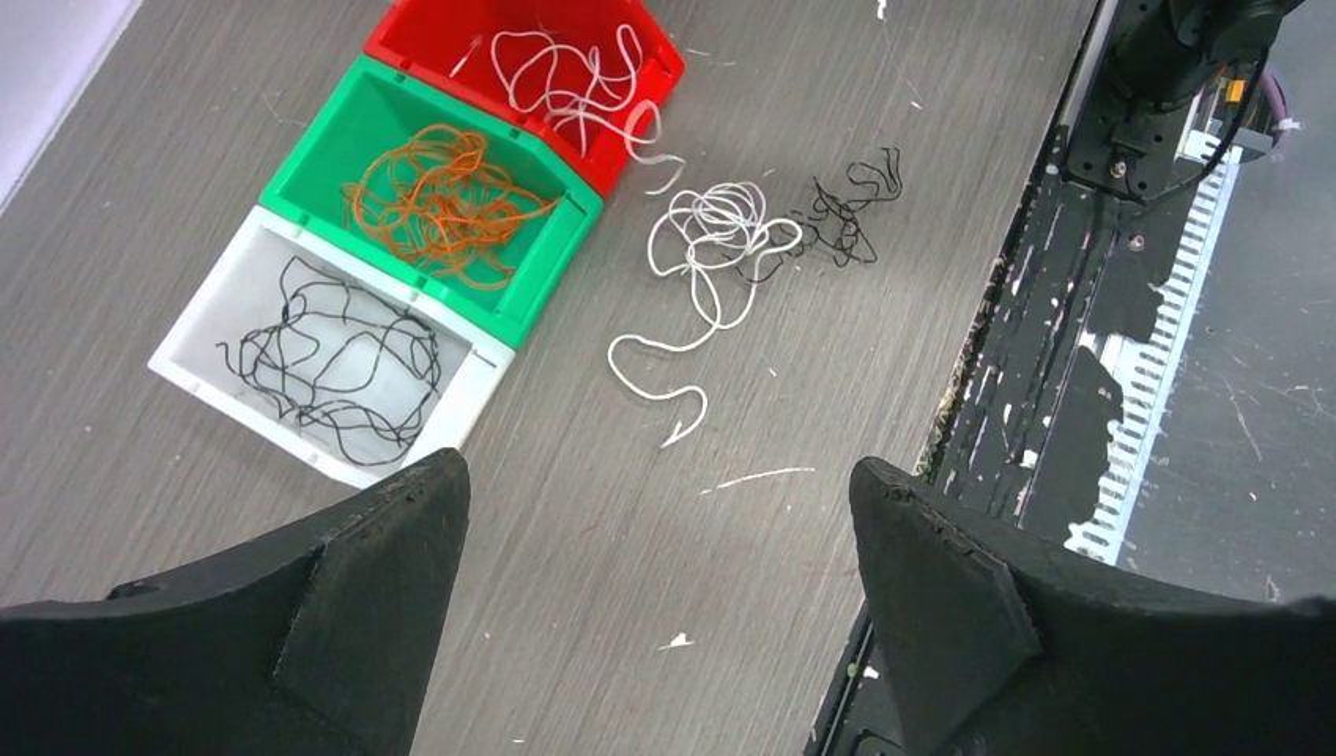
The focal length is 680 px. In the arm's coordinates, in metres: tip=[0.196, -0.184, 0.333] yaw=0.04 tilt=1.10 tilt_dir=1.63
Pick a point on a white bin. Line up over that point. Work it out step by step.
White bin: pixel (233, 306)
Where the gripper would land: (690, 512)
Error right in the image: about -0.288 m
Error up in the image: about 0.128 m
Image right, in the arm's axes = (cos(yaw), sin(yaw)) = (cos(0.04), sin(0.04)) = (0.999, 0.040)
Image up, in the arm's axes = (-sin(yaw), cos(yaw)) = (-0.040, 0.999)
Move = error right * image right + error up * image up = -0.288 * (0.999, 0.040) + 0.128 * (-0.040, 0.999) = (-0.293, 0.116) m
New position = tip + move = (0.196, -0.184) + (-0.293, 0.116) = (-0.097, -0.068) m
Distance to move = sqrt((-0.293)^2 + 0.116^2) = 0.315 m
Lined up to begin with (within 0.02 m)? 0.315 >= 0.02, so no
